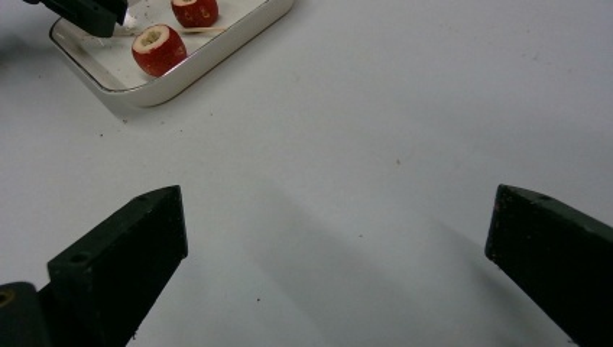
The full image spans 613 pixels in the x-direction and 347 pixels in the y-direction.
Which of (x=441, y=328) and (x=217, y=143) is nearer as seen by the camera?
(x=441, y=328)

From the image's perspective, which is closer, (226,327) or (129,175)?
(226,327)

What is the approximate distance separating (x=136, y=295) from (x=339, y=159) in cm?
9.4

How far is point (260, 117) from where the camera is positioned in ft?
0.54

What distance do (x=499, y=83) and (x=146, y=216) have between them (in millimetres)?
155

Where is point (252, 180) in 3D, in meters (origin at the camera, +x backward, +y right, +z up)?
(-0.142, -0.024, -0.003)

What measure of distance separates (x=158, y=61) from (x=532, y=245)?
0.644 ft

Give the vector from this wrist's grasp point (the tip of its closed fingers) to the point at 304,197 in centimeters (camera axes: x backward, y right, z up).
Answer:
(-1.9, -0.9, -0.4)

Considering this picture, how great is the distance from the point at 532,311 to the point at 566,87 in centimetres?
10.1

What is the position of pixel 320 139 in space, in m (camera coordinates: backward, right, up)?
(-0.148, 0.007, 0.016)

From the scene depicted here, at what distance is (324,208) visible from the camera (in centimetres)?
12.7

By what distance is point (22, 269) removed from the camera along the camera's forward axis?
0.457ft

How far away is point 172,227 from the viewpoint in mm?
83

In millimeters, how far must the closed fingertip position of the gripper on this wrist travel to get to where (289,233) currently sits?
26

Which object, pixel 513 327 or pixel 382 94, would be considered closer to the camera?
pixel 513 327

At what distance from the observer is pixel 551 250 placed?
68mm

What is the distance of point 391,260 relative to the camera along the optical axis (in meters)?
0.11

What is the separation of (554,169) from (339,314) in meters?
0.10

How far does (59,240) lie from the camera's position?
144mm

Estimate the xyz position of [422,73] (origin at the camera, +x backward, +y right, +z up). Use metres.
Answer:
(-0.159, 0.059, 0.051)

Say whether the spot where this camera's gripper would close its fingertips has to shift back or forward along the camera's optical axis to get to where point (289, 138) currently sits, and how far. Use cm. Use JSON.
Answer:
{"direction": "forward", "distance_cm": 3.9}

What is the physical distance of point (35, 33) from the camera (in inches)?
11.00

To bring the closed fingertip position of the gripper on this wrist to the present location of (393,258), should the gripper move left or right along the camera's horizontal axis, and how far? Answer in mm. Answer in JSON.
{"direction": "right", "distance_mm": 22}

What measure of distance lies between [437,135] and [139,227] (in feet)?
0.39

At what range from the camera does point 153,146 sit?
168 mm

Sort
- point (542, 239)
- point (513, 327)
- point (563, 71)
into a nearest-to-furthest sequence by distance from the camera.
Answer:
point (542, 239) < point (513, 327) < point (563, 71)

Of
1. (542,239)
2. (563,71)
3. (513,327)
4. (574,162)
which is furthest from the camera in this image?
(563,71)
